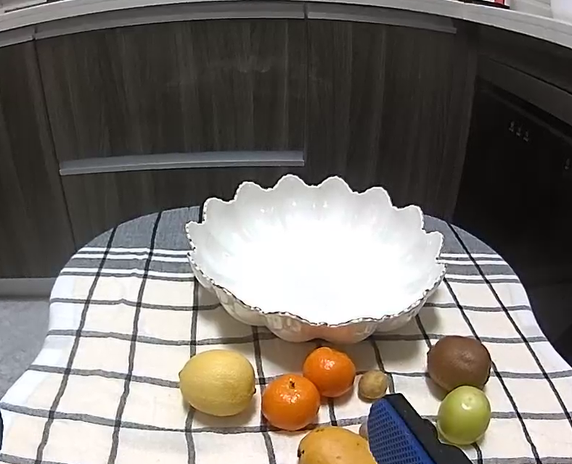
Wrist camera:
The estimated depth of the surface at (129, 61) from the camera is 34 in.
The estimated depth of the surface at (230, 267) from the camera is 20 in.
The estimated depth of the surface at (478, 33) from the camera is 35 in.
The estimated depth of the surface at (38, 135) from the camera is 36 in.
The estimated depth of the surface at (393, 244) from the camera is 21 in.
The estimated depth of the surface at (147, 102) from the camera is 36 in.
